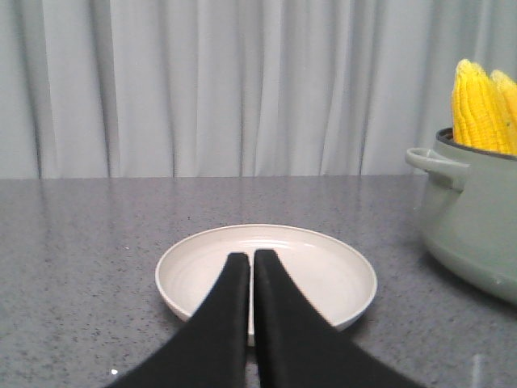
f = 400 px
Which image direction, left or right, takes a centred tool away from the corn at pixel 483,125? left
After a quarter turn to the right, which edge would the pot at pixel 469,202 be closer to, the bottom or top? bottom
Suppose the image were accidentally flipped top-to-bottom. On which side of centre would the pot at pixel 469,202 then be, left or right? right
